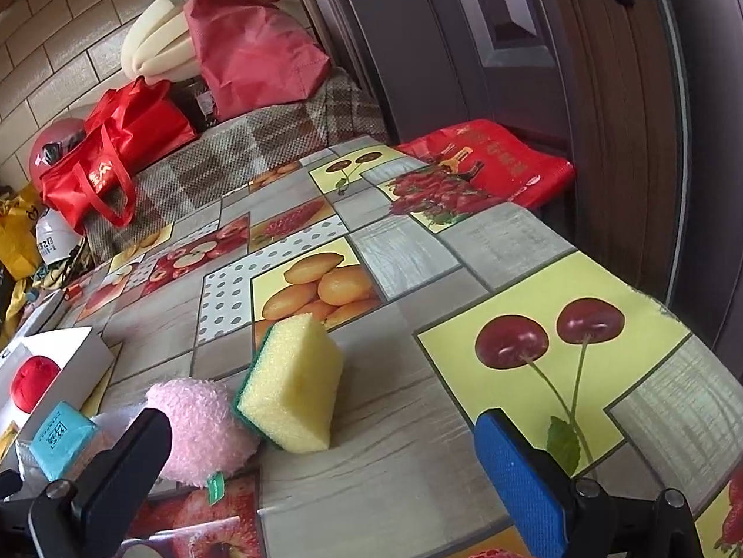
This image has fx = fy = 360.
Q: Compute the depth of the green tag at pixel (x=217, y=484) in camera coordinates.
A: 15.5 cm
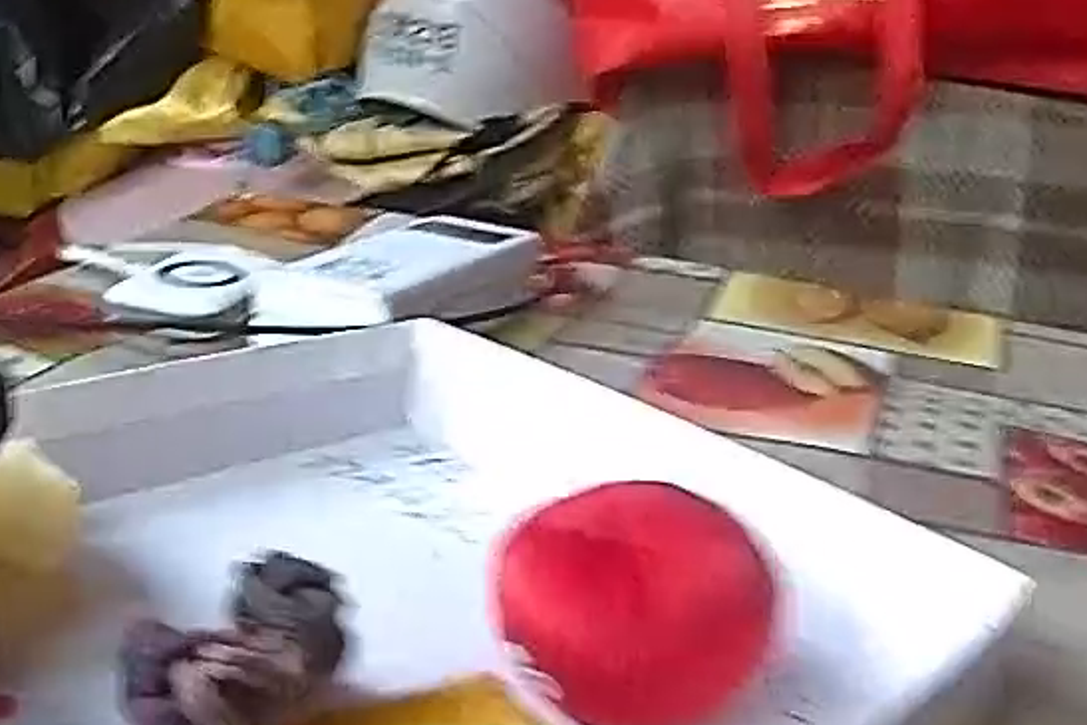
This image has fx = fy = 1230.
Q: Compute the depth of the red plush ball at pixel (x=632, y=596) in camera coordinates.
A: 26.7 cm
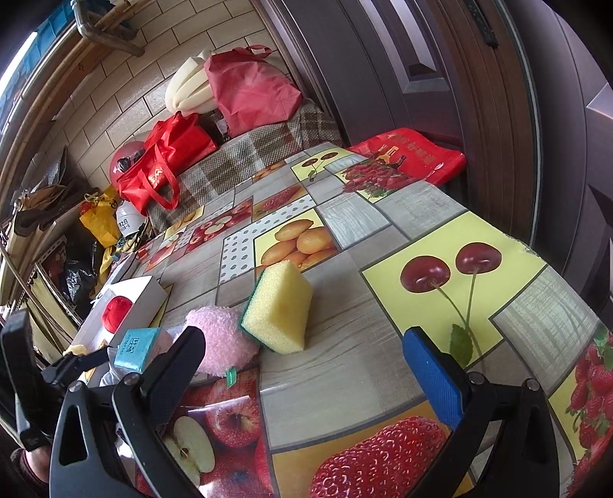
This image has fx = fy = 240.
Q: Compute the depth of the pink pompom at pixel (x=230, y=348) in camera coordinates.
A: 15.4 cm
